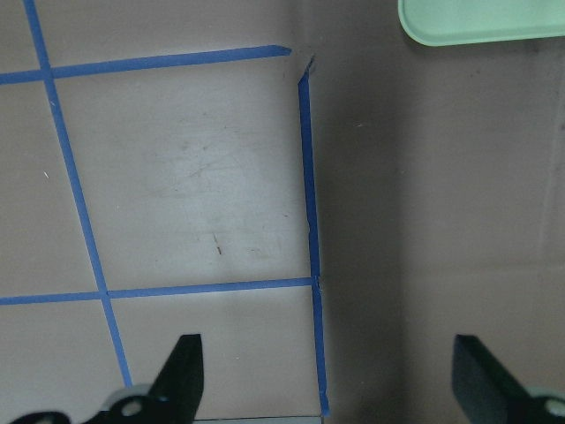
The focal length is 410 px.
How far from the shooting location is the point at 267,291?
1.498 feet

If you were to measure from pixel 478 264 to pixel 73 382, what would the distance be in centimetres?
49.6

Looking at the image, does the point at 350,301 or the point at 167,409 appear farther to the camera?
the point at 350,301

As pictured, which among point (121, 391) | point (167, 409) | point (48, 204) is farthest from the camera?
point (121, 391)

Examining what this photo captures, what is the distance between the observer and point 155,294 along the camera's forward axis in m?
0.461

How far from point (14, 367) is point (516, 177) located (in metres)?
0.612

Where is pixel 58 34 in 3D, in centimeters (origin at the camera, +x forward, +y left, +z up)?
(37.2, 20.9, 16.0)

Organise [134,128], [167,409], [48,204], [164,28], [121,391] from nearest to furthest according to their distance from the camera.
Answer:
[167,409] < [164,28] < [134,128] < [48,204] < [121,391]

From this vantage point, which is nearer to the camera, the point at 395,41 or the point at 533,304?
the point at 395,41

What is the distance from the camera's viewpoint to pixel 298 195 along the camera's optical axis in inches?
16.50

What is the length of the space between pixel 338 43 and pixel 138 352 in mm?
406

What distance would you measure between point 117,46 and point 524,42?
367mm

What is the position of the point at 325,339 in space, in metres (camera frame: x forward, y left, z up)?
(0.477, -0.041, -0.148)

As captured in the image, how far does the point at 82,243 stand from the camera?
1.448ft

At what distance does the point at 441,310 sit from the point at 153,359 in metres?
0.340

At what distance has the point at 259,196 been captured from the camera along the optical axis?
0.420 m

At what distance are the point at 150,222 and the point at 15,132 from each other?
0.508 feet

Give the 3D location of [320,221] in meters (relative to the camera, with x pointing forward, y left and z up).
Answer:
(0.428, -0.032, -0.010)

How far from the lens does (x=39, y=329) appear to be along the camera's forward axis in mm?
481

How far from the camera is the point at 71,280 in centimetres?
45.7

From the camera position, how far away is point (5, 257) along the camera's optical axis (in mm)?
450

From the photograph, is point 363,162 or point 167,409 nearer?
point 167,409

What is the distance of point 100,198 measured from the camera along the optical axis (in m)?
0.424
